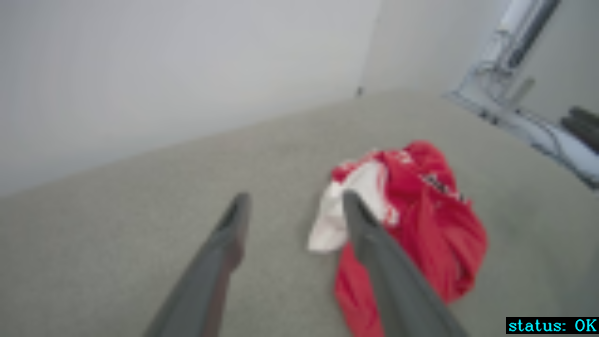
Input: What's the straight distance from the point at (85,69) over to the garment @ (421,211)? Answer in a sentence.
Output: As the crow flies, the point at (85,69) to the garment @ (421,211) is 52.3 cm.
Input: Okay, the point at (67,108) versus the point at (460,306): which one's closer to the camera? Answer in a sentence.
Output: Of the two, the point at (67,108) and the point at (460,306), the one nearest the camera is the point at (460,306).
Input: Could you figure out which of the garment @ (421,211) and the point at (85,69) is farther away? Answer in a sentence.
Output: Seen from the camera, of the garment @ (421,211) and the point at (85,69) the further one is the point at (85,69).
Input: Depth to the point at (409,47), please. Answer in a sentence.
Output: The picture puts the point at (409,47) at a depth of 93.7 cm.
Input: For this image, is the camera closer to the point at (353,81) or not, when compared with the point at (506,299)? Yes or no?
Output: No
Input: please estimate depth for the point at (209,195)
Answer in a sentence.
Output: Looking through the camera, the point at (209,195) is about 30.3 cm away.
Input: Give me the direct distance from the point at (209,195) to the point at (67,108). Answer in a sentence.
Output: In the real scene, the point at (209,195) and the point at (67,108) are separated by 30.8 cm, point to point.
